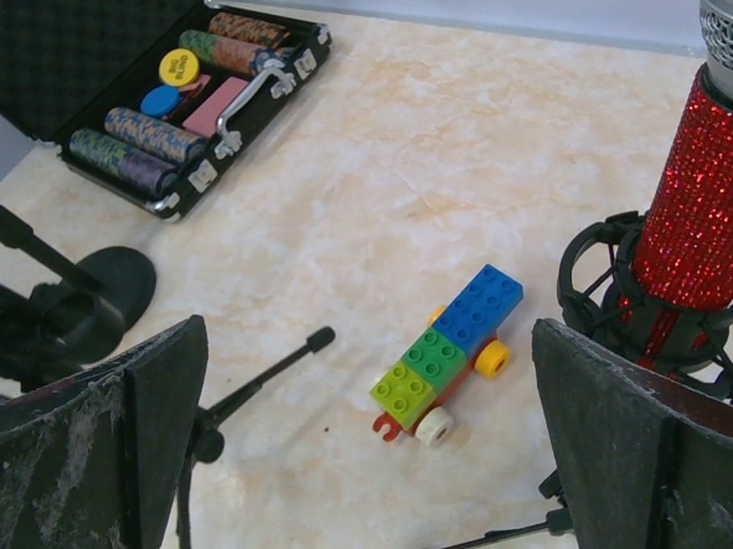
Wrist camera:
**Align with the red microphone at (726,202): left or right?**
right

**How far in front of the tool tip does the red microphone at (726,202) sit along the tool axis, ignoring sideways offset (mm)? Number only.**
36

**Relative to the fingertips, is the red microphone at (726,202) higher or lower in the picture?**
higher

